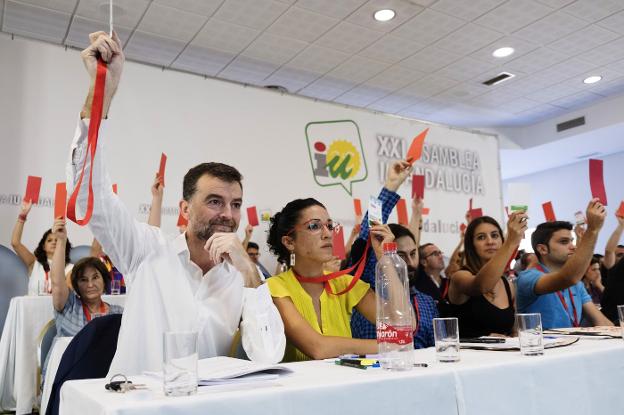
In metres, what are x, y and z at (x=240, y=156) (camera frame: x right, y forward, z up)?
(-0.71, 5.33, 0.50)

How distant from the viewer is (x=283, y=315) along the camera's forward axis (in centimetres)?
179

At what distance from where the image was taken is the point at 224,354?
1703mm

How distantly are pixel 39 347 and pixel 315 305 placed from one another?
2149 mm

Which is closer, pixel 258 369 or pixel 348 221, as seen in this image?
pixel 258 369

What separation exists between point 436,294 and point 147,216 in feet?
8.82

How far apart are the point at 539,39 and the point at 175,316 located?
5197mm

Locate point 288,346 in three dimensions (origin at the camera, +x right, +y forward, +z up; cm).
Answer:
(-8, 186, -48)

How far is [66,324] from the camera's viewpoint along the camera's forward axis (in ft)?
11.1

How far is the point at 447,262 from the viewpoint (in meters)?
6.68

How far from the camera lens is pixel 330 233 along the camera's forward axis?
2172 mm

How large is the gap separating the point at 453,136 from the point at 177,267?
5.98 m

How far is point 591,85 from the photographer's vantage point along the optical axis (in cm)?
698

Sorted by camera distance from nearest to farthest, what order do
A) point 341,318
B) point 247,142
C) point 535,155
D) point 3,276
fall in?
point 341,318 → point 3,276 → point 247,142 → point 535,155

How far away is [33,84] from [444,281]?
360 cm

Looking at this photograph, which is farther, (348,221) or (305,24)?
(348,221)

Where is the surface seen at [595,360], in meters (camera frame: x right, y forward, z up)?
(0.72, 1.37, -0.39)

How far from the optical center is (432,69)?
20.1 feet

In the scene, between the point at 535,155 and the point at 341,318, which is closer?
the point at 341,318

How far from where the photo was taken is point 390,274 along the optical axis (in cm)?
154

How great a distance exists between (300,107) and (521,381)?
4.87 metres

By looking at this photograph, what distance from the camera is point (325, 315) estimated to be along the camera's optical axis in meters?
2.04

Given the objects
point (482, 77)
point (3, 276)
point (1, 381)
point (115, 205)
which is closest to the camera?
point (115, 205)
